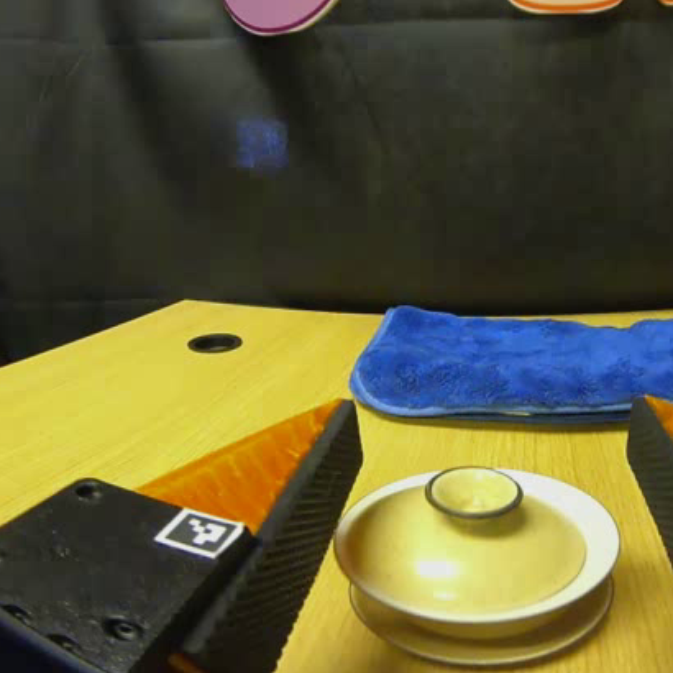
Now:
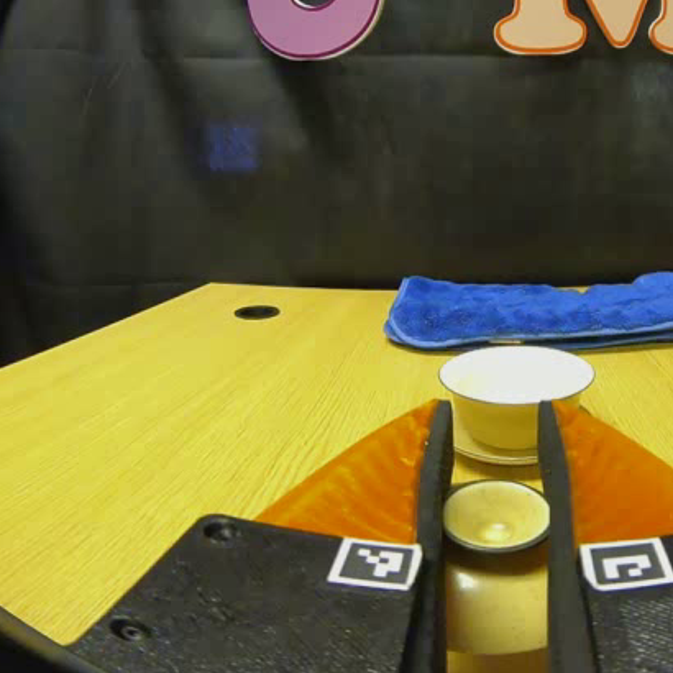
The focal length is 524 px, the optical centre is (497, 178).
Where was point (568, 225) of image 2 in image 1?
[609, 237]
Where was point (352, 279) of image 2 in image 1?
[344, 301]
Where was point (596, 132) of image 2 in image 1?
[644, 115]
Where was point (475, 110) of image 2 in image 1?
[485, 89]
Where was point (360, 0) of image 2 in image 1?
out of view
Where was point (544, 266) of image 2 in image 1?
[577, 290]
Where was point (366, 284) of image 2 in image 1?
[360, 307]
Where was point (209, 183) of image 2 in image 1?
[174, 185]
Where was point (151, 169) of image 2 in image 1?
[114, 171]
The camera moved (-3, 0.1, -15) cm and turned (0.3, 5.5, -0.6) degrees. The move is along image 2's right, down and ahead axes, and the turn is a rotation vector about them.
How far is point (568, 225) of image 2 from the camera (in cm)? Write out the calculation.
Same point in image 1: (609, 237)
Lens distortion: too large to triangulate
Estimated depth ≈ 65.5 cm
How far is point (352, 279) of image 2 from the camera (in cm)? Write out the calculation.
Same point in image 1: (344, 301)
Lens distortion: too large to triangulate
Estimated depth ≈ 66.0 cm
